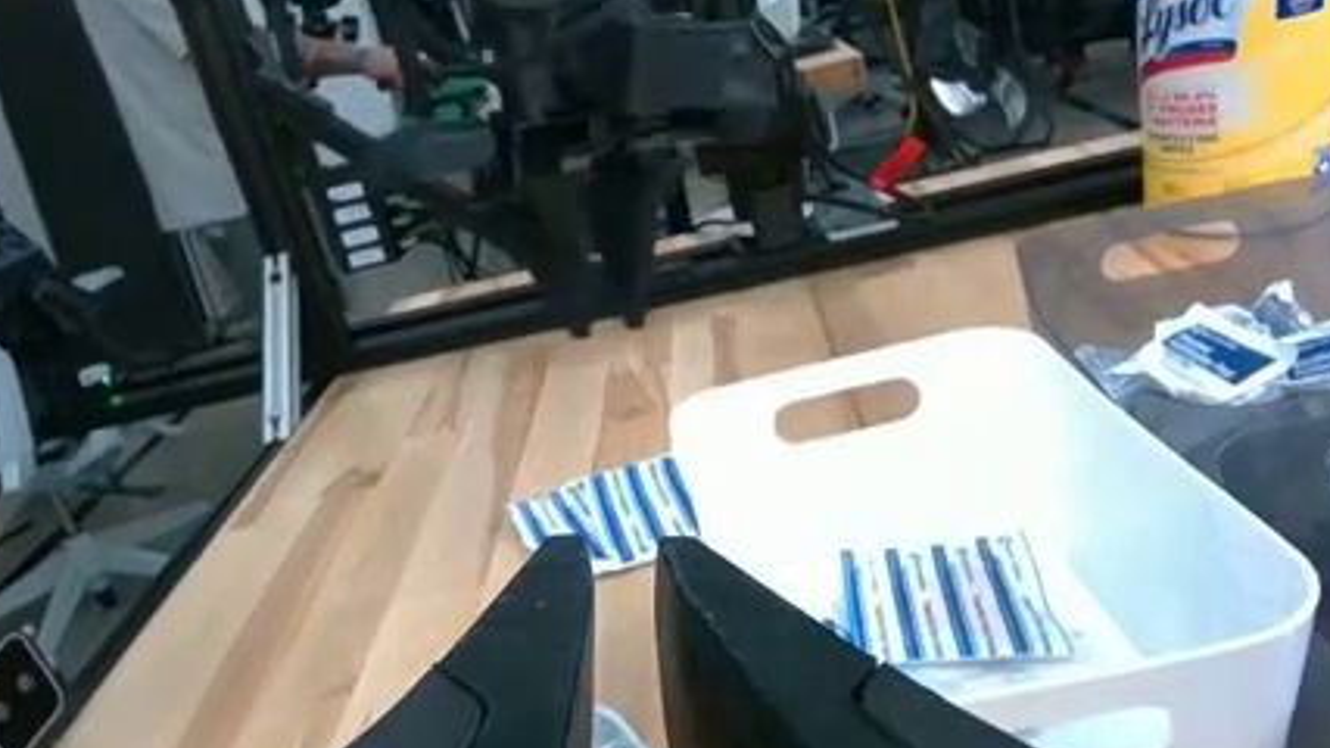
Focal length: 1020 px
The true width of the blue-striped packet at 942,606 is 0.067 m.
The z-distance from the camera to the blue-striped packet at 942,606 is 0.342 m.
